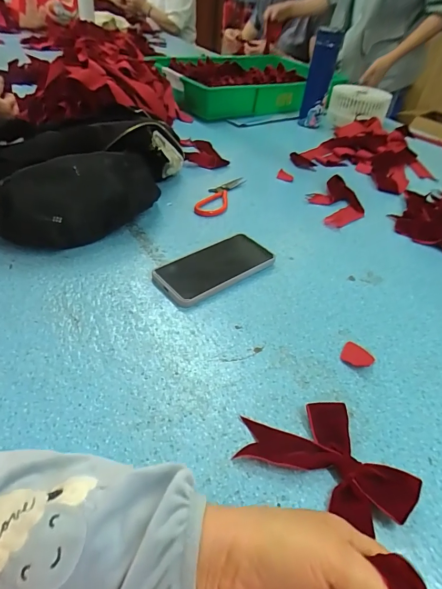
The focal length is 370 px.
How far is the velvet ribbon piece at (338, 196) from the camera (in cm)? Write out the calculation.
Edges: (331, 176), (361, 218)
Actual size across the view: about 9.6 cm
Apparent size = sqrt((361 - 331)^2 + (218 - 176)^2) = 52 px
Depth = focal length * actual size / apparent size = 370 * 9.6 / 52 = 68.3 cm
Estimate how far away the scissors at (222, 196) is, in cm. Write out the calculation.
Edges: (239, 177), (202, 217)
Actual size across the view: about 9.9 cm
Apparent size = sqrt((239 - 202)^2 + (217 - 177)^2) = 54 px
Depth = focal length * actual size / apparent size = 370 * 9.9 / 54 = 67.8 cm
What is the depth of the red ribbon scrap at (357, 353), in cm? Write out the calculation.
Edges: (343, 346), (373, 363)
Actual size across the view: about 4.0 cm
Apparent size = sqrt((373 - 343)^2 + (363 - 346)^2) = 34 px
Depth = focal length * actual size / apparent size = 370 * 4.0 / 34 = 43.5 cm
